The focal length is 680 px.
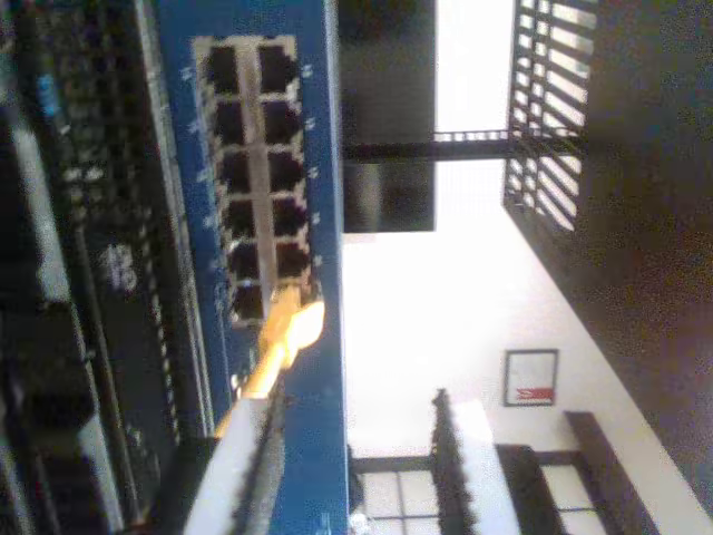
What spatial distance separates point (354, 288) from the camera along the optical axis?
309.0cm

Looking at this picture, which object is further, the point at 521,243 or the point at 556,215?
the point at 521,243

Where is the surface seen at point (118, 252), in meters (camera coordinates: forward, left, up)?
(0.188, 0.068, 0.003)

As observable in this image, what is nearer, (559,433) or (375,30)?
(375,30)

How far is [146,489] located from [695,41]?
10.79 inches

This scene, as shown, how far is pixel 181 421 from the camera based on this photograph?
8.44 inches

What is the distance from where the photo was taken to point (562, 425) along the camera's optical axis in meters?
3.57

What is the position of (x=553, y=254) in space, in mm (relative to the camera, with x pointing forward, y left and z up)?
(484, -134, 7)

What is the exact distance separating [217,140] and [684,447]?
0.794ft

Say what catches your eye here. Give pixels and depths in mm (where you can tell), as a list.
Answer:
- yellow-orange cable (259, 373)
- blue network switch (323, 167): 191 mm
- plug (292, 323): 189 mm

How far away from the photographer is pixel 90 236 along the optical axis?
0.606ft

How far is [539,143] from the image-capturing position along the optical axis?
511mm

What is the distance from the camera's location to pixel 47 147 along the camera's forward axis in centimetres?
17.1

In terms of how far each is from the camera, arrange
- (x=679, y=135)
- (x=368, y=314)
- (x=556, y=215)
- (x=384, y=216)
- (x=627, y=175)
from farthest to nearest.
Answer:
1. (x=368, y=314)
2. (x=384, y=216)
3. (x=556, y=215)
4. (x=627, y=175)
5. (x=679, y=135)

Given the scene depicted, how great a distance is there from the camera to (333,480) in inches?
9.51

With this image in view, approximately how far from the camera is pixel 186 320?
199 millimetres

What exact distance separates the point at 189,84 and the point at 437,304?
300.7cm
